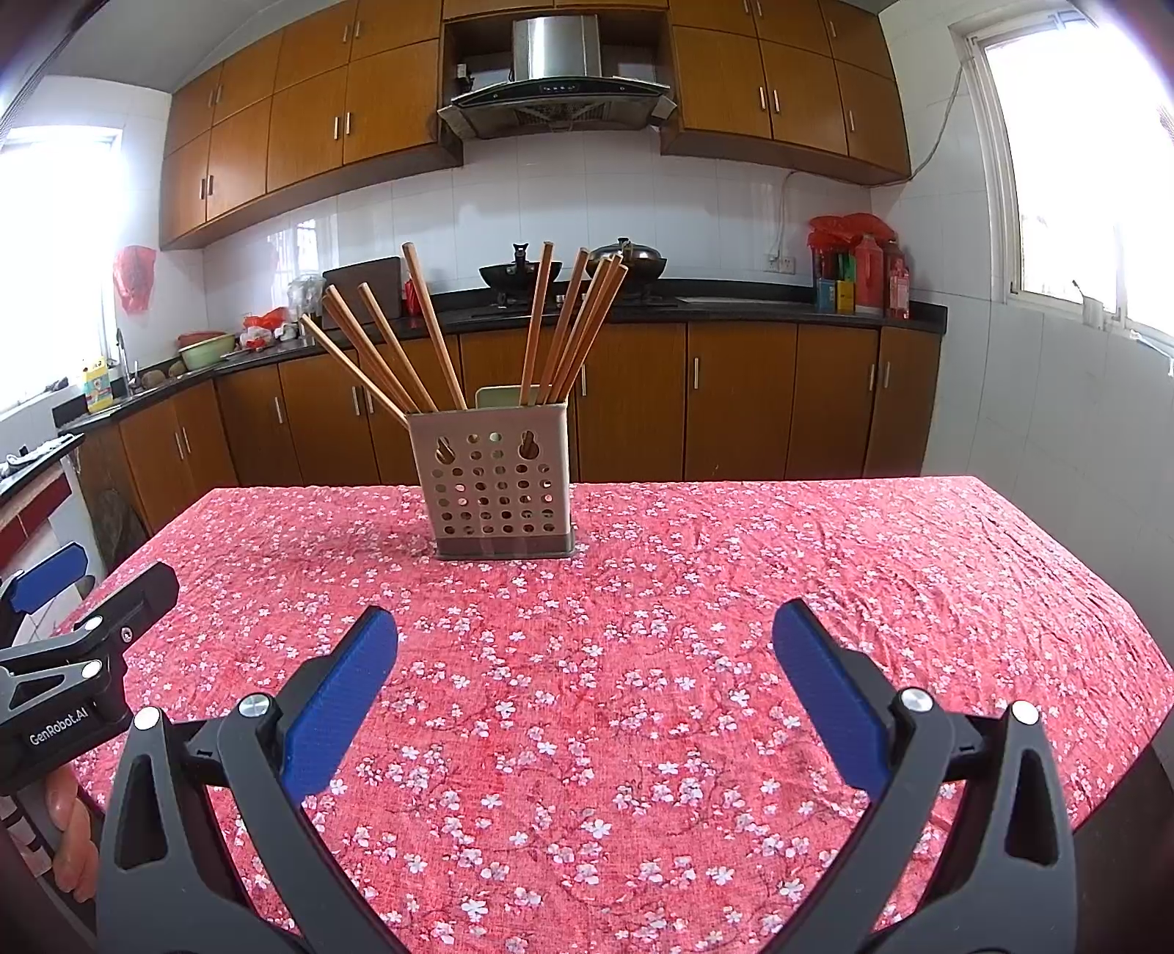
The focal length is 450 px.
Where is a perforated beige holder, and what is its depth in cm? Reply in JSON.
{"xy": [491, 465], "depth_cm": 36.2}
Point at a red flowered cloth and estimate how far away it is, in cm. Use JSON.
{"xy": [588, 756], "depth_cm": 21.7}
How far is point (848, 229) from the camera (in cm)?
155.0
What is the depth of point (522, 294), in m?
1.584
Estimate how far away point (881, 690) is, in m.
0.067
